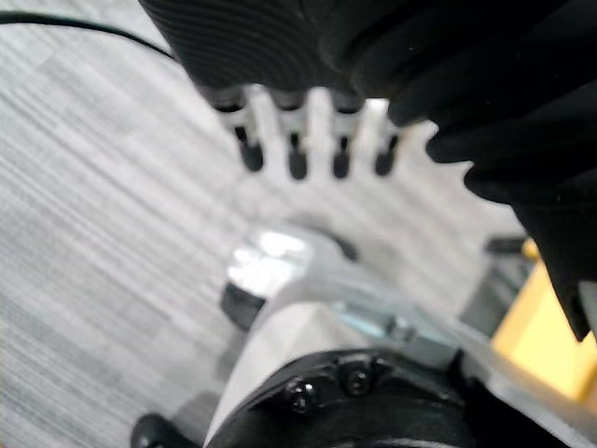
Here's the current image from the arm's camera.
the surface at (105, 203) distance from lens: 474 mm
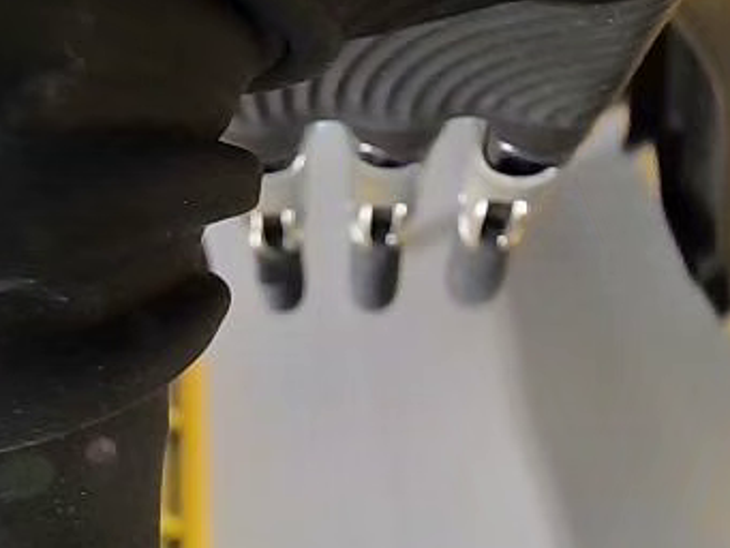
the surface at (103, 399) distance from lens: 58 mm
